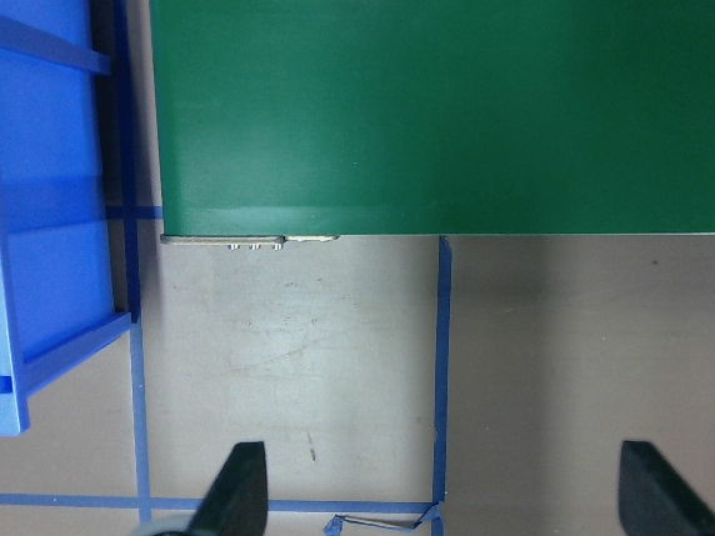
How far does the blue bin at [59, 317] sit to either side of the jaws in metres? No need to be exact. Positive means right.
-0.23

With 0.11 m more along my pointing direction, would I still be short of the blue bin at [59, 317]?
Yes

